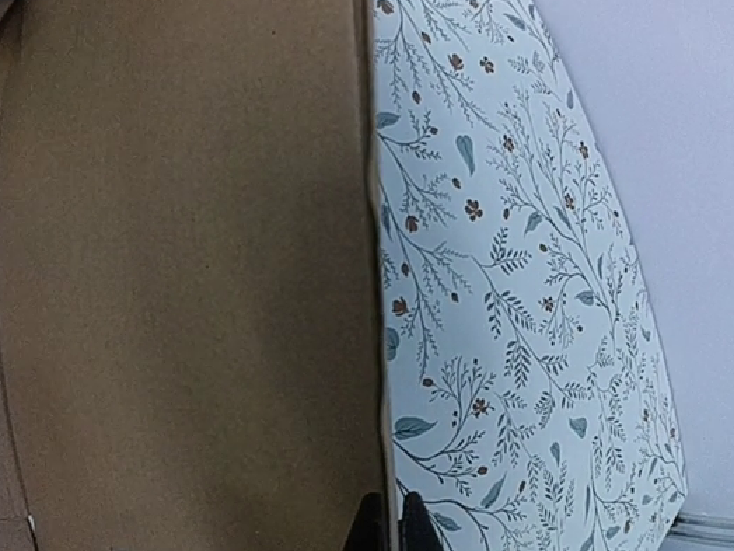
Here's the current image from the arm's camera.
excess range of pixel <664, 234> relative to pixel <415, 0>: 99 millimetres
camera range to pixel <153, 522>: 173 millimetres
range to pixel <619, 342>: 436 millimetres
